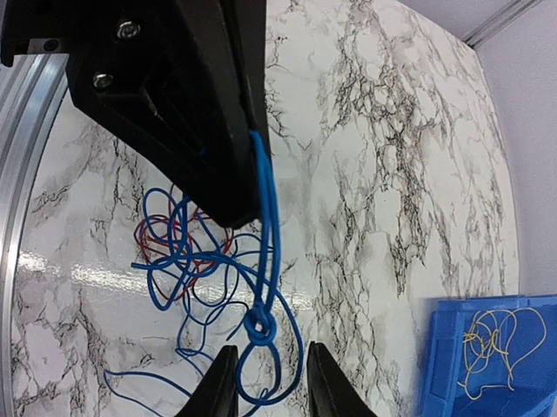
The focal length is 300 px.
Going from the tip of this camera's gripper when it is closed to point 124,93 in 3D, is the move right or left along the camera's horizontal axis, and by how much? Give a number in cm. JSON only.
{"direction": "left", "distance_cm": 5.0}

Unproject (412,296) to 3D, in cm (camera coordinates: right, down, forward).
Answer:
(16.3, 10.4, 31.2)

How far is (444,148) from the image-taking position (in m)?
0.39

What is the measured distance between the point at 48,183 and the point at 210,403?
0.25m

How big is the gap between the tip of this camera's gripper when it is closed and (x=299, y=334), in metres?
0.18

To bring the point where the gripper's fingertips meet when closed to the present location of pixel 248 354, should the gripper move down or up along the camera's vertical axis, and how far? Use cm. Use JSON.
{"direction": "down", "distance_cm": 7.7}

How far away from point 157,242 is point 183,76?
0.20 metres

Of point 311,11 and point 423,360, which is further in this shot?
point 311,11

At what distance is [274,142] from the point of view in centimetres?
29.7

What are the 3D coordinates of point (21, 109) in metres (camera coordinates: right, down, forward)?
(-0.252, -0.098, 0.218)

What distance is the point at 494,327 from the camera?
0.34 metres

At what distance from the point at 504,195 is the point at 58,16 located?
2.016ft

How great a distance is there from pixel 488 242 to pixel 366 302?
0.26m

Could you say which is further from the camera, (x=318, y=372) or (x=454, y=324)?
(x=454, y=324)

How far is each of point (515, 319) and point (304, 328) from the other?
37.2 centimetres

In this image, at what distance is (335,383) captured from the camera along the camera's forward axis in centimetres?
6.7

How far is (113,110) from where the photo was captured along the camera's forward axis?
0.09m

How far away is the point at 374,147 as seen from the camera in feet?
1.12

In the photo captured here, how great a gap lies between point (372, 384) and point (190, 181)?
11.97 inches

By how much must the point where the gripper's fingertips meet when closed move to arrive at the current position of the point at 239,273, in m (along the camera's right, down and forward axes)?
(-0.029, 0.006, 0.163)

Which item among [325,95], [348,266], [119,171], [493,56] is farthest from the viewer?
[493,56]

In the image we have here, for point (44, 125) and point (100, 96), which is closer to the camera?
point (100, 96)

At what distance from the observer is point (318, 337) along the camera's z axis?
0.872 ft

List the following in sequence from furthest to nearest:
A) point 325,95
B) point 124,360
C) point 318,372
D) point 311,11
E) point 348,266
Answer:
point 311,11 → point 325,95 → point 348,266 → point 124,360 → point 318,372

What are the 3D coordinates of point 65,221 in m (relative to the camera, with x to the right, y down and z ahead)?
(-0.176, 0.013, 0.216)

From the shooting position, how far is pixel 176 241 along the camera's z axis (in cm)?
24.2

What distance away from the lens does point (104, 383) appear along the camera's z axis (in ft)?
0.64
